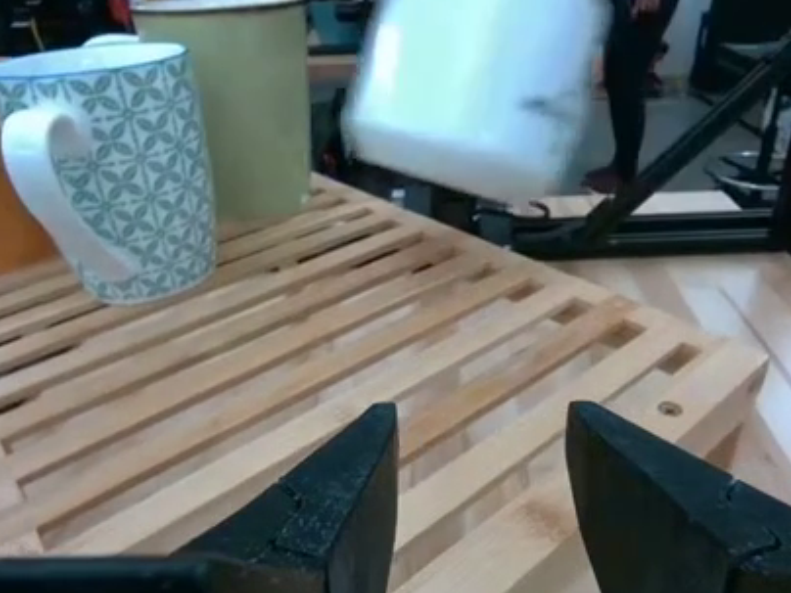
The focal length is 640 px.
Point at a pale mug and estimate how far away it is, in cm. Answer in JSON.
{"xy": [94, 106], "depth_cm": 24.2}
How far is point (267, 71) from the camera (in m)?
0.34
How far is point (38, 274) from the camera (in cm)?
33.1
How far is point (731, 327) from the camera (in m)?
0.57
